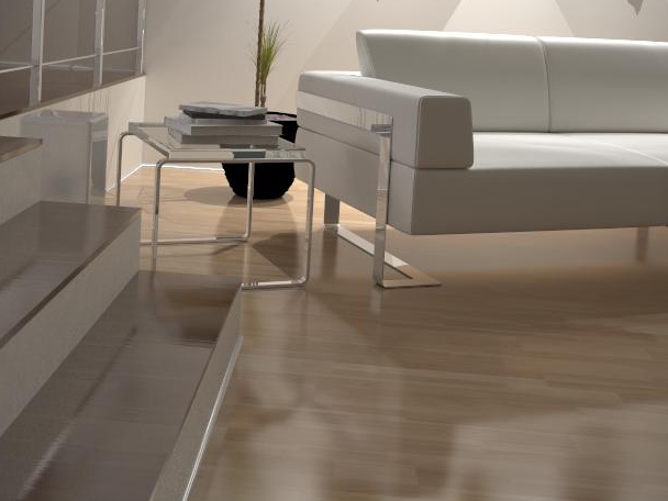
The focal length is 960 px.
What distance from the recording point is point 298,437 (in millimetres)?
1894

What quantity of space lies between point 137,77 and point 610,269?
89.2 inches

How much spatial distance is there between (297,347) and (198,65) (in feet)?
8.06

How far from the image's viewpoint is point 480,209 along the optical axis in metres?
2.78

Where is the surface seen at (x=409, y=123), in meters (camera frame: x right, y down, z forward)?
(0.21, -0.35, 2.67)

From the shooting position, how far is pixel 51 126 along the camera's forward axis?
244cm

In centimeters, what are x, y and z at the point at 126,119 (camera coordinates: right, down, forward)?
(-92, -57, 420)

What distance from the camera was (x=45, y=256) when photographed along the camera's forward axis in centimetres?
184

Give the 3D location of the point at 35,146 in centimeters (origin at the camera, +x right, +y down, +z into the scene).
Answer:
(-70, -24, 222)

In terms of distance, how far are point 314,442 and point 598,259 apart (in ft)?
5.94

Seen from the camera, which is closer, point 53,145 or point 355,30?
point 53,145

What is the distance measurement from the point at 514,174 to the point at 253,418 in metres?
1.20

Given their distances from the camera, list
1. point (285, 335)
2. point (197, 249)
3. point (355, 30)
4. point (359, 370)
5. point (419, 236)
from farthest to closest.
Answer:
1. point (355, 30)
2. point (419, 236)
3. point (197, 249)
4. point (285, 335)
5. point (359, 370)

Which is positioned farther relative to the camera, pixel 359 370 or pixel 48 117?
pixel 48 117

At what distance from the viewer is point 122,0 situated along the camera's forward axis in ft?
14.5

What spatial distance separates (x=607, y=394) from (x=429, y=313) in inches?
23.1

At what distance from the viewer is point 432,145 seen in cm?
266

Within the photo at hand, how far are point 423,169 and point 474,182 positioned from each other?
16 cm

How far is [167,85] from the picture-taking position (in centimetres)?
451

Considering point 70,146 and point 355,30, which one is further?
point 355,30

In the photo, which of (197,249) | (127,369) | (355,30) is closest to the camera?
(127,369)

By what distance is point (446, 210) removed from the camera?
273 centimetres

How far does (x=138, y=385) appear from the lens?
5.51ft
